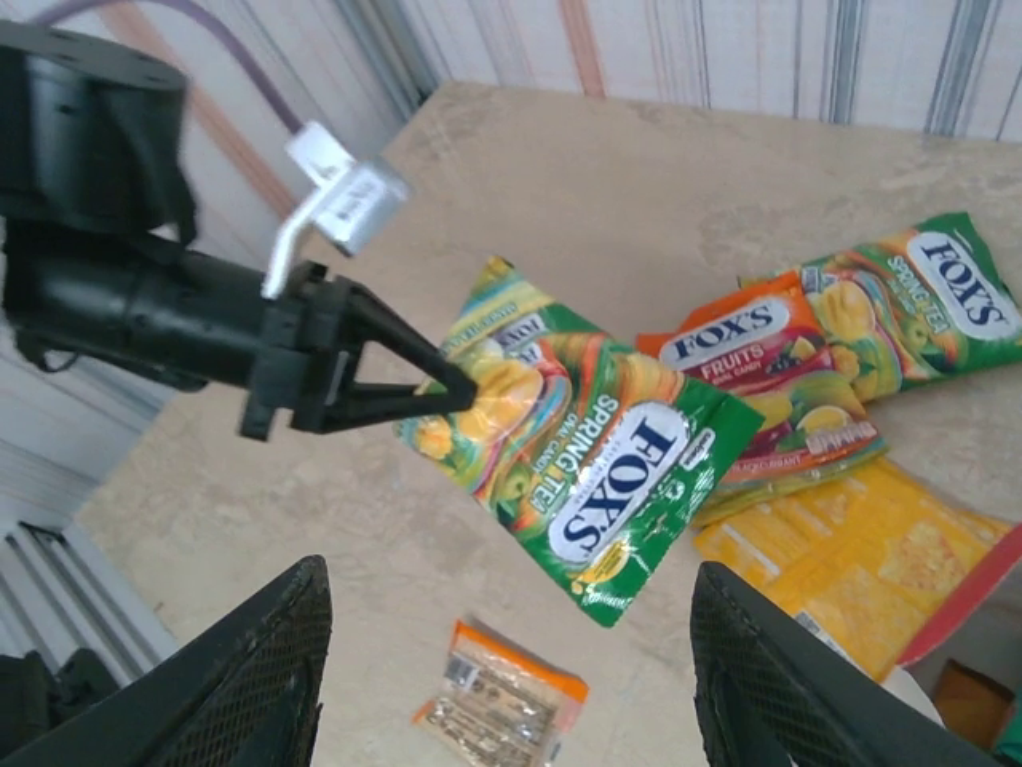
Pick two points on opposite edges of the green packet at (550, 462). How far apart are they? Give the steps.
Physical size ≈ 11.7 cm
Endpoints: (508, 531), (624, 343)
Apparent size = √((624 − 508)² + (531 − 343)²) = 221 px
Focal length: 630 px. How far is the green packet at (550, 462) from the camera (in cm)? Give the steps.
Distance from the camera = focal length × physical size / apparent size = 630 × 11.7 / 221 = 33.4 cm
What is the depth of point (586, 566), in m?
0.33
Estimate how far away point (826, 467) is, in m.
0.40
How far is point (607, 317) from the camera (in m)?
0.56
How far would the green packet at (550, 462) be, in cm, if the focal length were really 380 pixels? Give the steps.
Distance from the camera = focal length × physical size / apparent size = 380 × 11.7 / 221 = 20.1 cm
